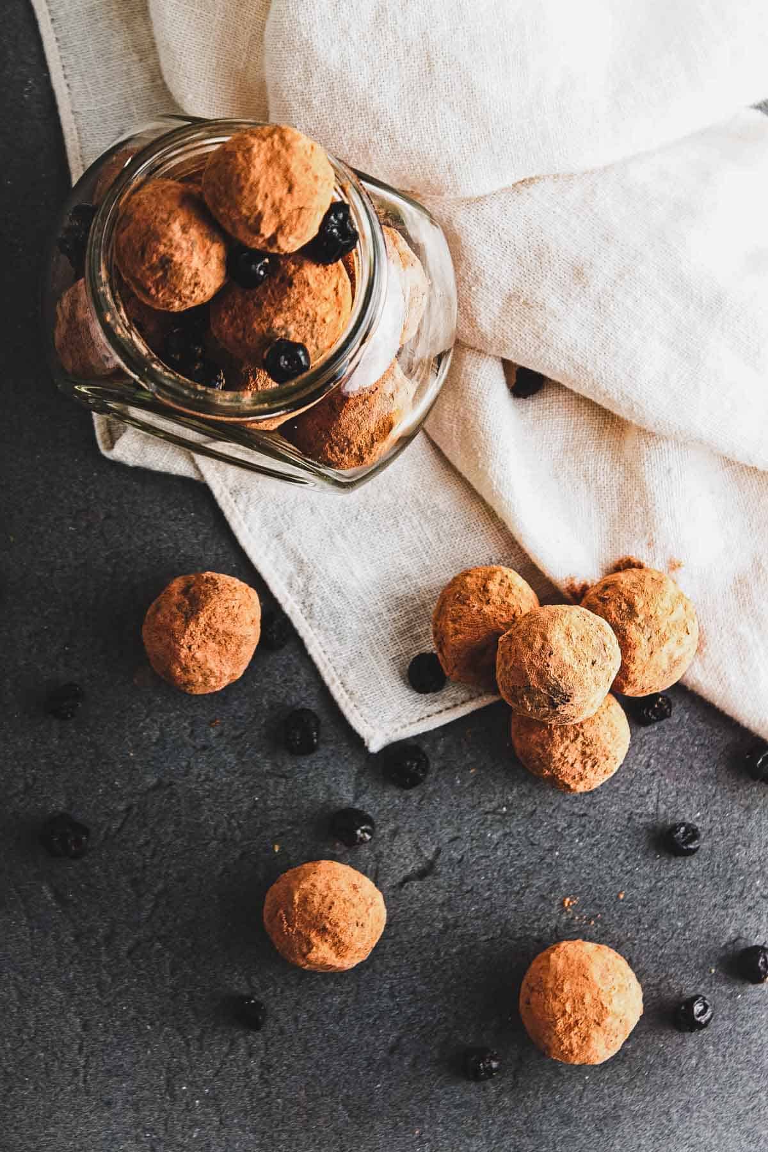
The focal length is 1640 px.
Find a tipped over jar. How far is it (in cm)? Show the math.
Position in the image: (251, 299)
Endpoints: (61, 224), (441, 379)
Span in pixels = sqrt((441 - 61)^2 + (379 - 224)^2) = 410 px
True span ≈ 8.9 cm
Distance from the camera = focal length * true span / span in pixels = 1640 * 8.9 / 410 = 35.6 cm
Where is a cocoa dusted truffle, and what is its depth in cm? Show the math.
Position in the image: (285, 310)
Endpoints: (212, 331), (351, 290)
Span in pixels = sqrt((351 - 212)^2 + (331 - 290)^2) = 145 px
True span ≈ 3.0 cm
Distance from the camera = focal length * true span / span in pixels = 1640 * 3.0 / 145 = 33.9 cm
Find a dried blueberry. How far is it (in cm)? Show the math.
Position in the image: (76, 236)
Endpoints: (75, 276), (82, 204)
Span in pixels = sqrt((82 - 75)^2 + (276 - 204)^2) = 72 px
True span ≈ 1.6 cm
Distance from the camera = focal length * true span / span in pixels = 1640 * 1.6 / 72 = 36.4 cm
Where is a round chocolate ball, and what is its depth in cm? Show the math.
Position in the image: (557, 664)
Endpoints: (502, 695), (612, 633)
Span in pixels = sqrt((612 - 502)^2 + (695 - 633)^2) = 126 px
True span ≈ 3.1 cm
Distance from the camera = focal length * true span / span in pixels = 1640 * 3.1 / 126 = 40.3 cm
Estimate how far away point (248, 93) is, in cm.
43.1
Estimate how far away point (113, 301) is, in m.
0.351
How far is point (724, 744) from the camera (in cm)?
45.2
